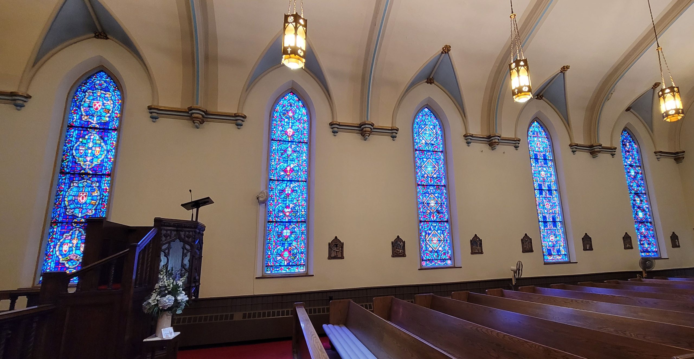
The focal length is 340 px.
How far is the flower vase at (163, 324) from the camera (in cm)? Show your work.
Edge pixels: (166, 311), (161, 338)
True size ~ 32.7 cm
Size in pixels = sqrt((166 - 161)**2 + (338 - 311)**2) = 27 px
Depth = focal length * true size / size in pixels = 340 * 32.7 / 27 = 411.8 cm
